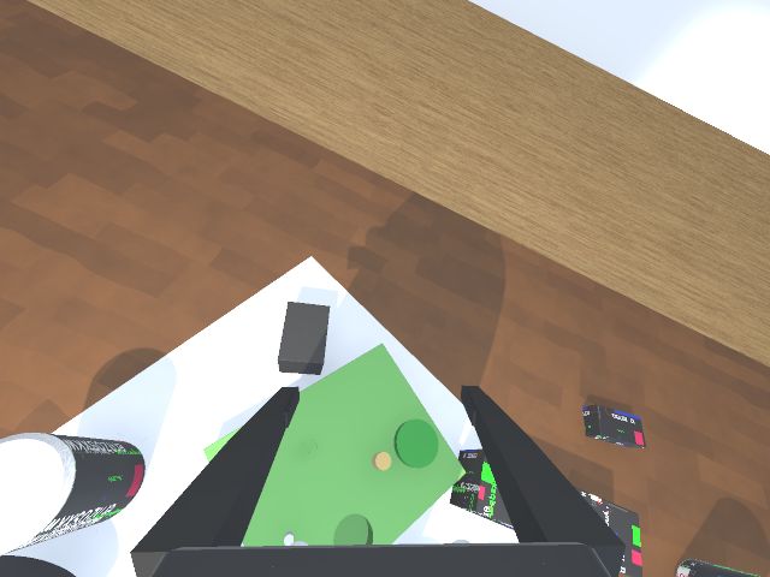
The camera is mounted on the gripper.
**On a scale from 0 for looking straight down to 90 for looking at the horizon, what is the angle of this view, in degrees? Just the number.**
31

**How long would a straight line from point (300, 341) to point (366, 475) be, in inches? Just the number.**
5.9

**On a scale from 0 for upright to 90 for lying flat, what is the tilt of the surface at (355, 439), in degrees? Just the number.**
90

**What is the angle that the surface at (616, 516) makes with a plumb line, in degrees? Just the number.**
90

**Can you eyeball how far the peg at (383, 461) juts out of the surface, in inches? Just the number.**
0.7

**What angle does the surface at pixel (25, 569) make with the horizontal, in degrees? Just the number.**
90

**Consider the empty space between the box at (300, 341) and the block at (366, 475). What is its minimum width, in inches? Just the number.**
0.4

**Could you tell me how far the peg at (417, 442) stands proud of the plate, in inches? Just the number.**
0.4

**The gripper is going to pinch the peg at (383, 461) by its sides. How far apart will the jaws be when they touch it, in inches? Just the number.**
0.6

